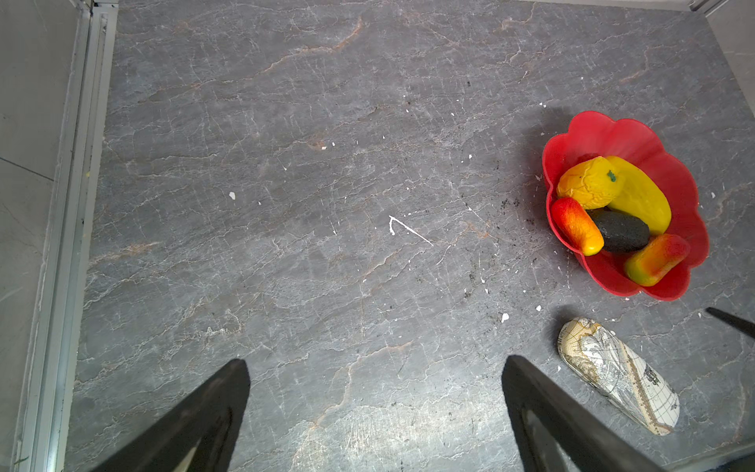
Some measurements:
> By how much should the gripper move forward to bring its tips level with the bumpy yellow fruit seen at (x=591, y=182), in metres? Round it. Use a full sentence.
The axial distance from the jaws to the bumpy yellow fruit seen at (x=591, y=182) is 0.26 m.
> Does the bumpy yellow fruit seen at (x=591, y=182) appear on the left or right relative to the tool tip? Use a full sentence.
Aligning the TCP with the bumpy yellow fruit seen at (x=591, y=182) requires a shift to the right.
